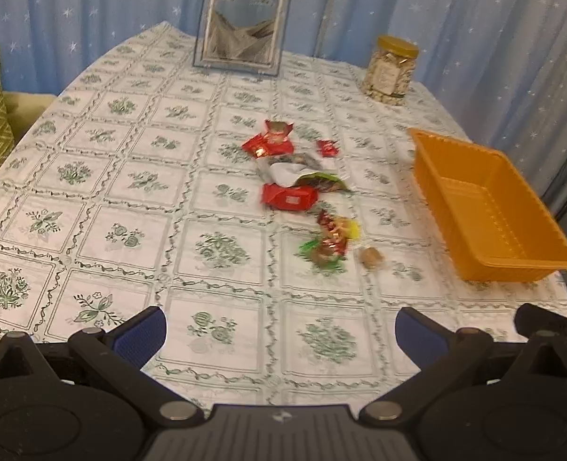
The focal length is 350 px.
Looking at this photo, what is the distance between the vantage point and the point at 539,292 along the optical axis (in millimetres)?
390

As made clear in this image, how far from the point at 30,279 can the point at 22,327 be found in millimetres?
51

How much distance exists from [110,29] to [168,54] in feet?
1.105

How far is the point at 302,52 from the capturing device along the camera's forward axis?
859 millimetres

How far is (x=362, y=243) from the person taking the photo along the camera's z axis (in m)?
0.391

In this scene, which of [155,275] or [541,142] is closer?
[155,275]

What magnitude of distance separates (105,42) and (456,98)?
112.8cm

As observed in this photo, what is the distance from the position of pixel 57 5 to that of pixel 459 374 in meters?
1.147

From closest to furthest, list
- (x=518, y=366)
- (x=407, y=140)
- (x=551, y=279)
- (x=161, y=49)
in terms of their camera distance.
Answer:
(x=518, y=366)
(x=551, y=279)
(x=407, y=140)
(x=161, y=49)

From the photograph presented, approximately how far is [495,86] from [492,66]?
0.068 m

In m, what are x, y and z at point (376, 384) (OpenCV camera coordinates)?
(0.079, 0.131, 0.273)

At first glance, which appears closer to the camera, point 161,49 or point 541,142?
point 161,49

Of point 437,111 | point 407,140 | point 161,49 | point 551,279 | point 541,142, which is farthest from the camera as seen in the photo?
point 541,142

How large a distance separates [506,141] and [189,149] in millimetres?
1249

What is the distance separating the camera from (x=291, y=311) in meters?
0.311

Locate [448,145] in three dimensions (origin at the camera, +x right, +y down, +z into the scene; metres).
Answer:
(0.264, -0.135, 0.509)

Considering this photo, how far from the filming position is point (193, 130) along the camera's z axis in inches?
19.04

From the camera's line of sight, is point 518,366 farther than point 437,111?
No

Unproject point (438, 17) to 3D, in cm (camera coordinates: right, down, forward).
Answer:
(43.0, -58.4, 77.4)

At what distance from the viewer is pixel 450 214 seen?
38.9cm

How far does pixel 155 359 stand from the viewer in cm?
25.1

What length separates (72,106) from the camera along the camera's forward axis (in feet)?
1.542

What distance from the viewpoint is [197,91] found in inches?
22.19
